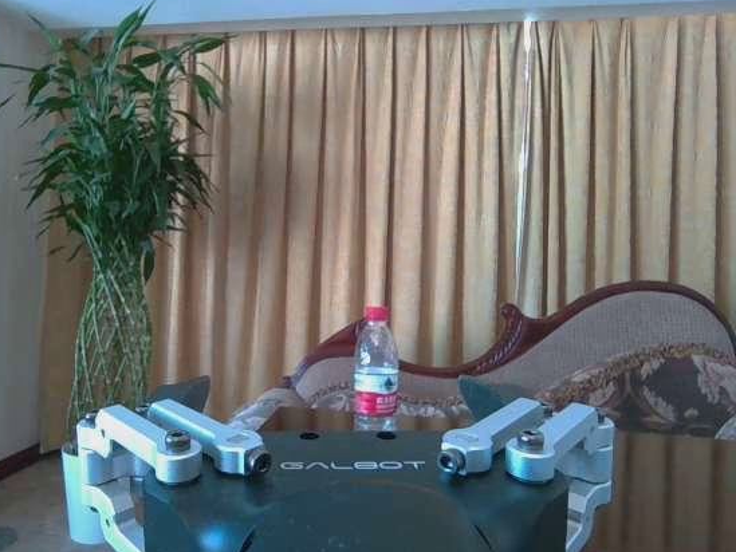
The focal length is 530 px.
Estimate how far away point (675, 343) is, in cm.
186.5
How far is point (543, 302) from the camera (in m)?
2.540
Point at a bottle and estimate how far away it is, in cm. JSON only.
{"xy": [377, 357], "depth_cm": 72.0}
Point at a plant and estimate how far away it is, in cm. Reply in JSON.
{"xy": [124, 176], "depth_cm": 206.1}
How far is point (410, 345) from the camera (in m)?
2.607
